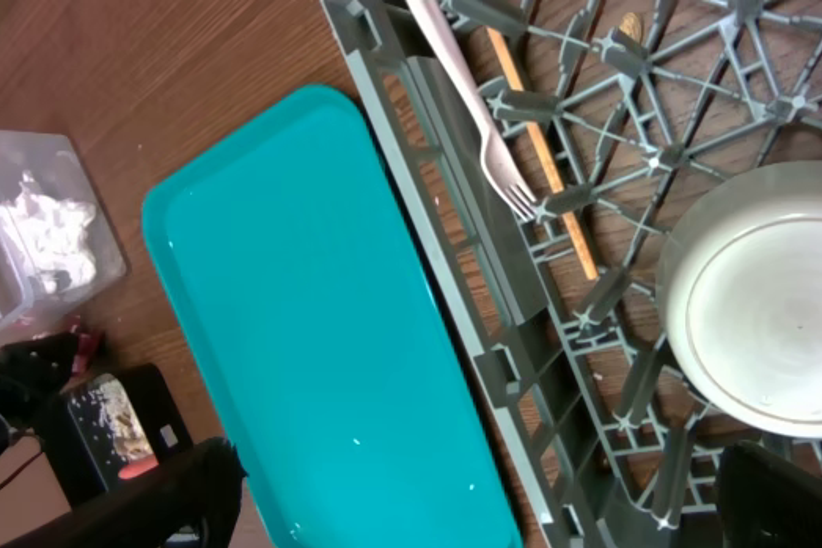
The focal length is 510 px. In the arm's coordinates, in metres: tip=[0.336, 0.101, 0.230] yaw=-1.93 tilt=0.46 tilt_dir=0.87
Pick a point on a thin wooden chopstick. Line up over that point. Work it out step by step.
Thin wooden chopstick: at (499, 40)
Spot straight below the gripper: (650, 242)
Error right in the image ≈ -0.086 m
Error up in the image ≈ 0.110 m
Image right, in the arm's axes = (cos(yaw), sin(yaw)) = (cos(-1.93), sin(-1.93)) = (-0.352, -0.936)
Image up, in the arm's axes = (-sin(yaw), cos(yaw)) = (0.936, -0.352)
Move = error right × image right + error up × image up = -0.086 × (-0.352, -0.936) + 0.110 × (0.936, -0.352) = (0.133, 0.042) m
Goal = tip + move = (0.336, 0.101) + (0.133, 0.042) = (0.469, 0.143) m
Length of the move = √(0.133² + 0.042²) = 0.139 m
Lined up to begin with (within 0.02 m)? 0.139 ≥ 0.02, so no
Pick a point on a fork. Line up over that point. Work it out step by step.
Fork: at (502, 171)
Spot straight below the gripper: (650, 242)
Error right in the image ≈ -0.086 m
Error up in the image ≈ 0.038 m
Image right, in the arm's axes = (cos(yaw), sin(yaw)) = (cos(-1.93), sin(-1.93)) = (-0.352, -0.936)
Image up, in the arm's axes = (-sin(yaw), cos(yaw)) = (0.936, -0.352)
Move = error right × image right + error up × image up = -0.086 × (-0.352, -0.936) + 0.038 × (0.936, -0.352) = (0.066, 0.067) m
Goal = tip + move = (0.336, 0.101) + (0.066, 0.067) = (0.402, 0.168) m
Length of the move = √(0.066² + 0.067²) = 0.094 m
Lined up to begin with (within 0.02 m)? 0.094 ≥ 0.02, so no
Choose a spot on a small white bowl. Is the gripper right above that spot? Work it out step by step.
Small white bowl: at (813, 303)
Spot straight below the gripper: (650, 242)
Error right in the image ≈ 0.070 m
Error up in the image ≈ 0.001 m
Image right, in the arm's axes = (cos(yaw), sin(yaw)) = (cos(-1.93), sin(-1.93)) = (-0.352, -0.936)
Image up, in the arm's axes = (-sin(yaw), cos(yaw)) = (0.936, -0.352)
Move = error right × image right + error up × image up = 0.070 × (-0.352, -0.936) + 0.001 × (0.936, -0.352) = (-0.024, -0.066) m
Goal = tip + move = (0.336, 0.101) + (-0.024, -0.066) = (0.312, 0.035) m
Length of the move = √((-0.024)² + (-0.066)²) = 0.070 m
Lined up (within 0.02 m)? 0.070 ≥ 0.02, so no
